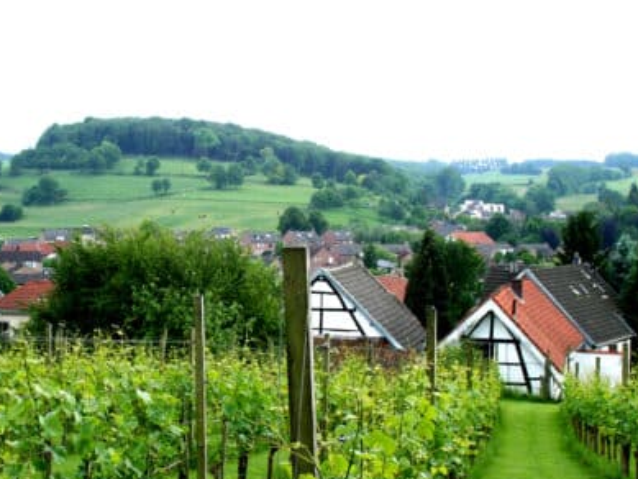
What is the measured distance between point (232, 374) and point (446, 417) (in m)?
3.07

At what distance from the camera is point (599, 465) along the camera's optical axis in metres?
16.9

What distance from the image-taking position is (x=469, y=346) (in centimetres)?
3125

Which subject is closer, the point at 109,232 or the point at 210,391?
the point at 210,391

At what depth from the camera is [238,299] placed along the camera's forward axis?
3400 cm

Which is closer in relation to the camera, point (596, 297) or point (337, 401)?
point (337, 401)

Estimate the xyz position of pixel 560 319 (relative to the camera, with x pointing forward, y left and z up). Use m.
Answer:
(37.91, -7.74, -2.56)

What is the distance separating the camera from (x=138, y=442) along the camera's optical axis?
917 cm

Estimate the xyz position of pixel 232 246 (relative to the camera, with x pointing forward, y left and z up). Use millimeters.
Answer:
(35157, 2632, -224)

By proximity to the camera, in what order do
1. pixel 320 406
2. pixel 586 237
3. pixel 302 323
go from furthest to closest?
1. pixel 586 237
2. pixel 320 406
3. pixel 302 323

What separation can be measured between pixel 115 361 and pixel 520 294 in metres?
25.4

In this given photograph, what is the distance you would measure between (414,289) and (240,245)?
10.7 meters

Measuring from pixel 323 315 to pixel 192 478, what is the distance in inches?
833

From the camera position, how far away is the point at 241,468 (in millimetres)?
11885

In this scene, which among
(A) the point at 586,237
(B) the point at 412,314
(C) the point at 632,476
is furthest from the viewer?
(A) the point at 586,237

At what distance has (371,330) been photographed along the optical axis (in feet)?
113

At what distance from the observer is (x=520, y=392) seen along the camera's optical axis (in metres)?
33.2

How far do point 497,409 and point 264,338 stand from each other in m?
12.2

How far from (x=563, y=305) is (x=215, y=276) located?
1273cm

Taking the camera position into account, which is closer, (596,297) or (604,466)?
(604,466)

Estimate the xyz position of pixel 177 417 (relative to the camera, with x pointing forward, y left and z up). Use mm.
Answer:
(11084, 1351, -1706)

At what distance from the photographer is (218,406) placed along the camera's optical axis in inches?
475

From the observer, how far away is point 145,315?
31984 mm
